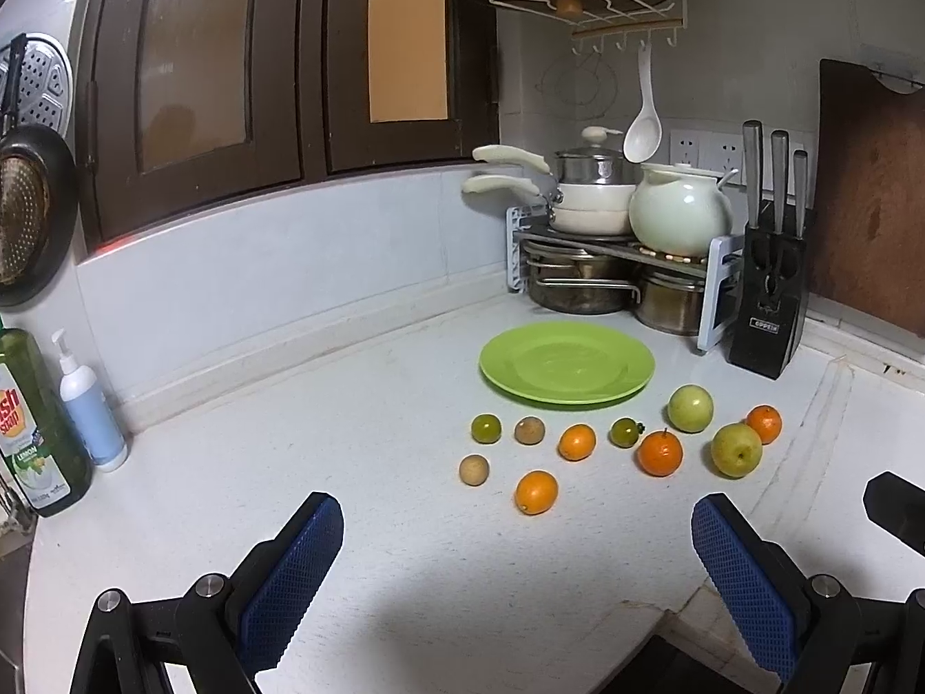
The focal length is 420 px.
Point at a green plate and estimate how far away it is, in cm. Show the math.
Position in the image: (558, 363)
Edges: (479, 363), (654, 363)
Span in the image = 654 - 479 = 175 px
Actual span ≈ 22.2 cm
Depth = focal length · actual span / span in the image = 420 · 22.2 / 175 = 53.3 cm
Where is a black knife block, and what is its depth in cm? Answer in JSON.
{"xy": [768, 322], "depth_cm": 49.4}
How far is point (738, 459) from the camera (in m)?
0.34
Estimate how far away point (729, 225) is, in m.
0.52
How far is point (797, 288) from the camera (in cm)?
44.7
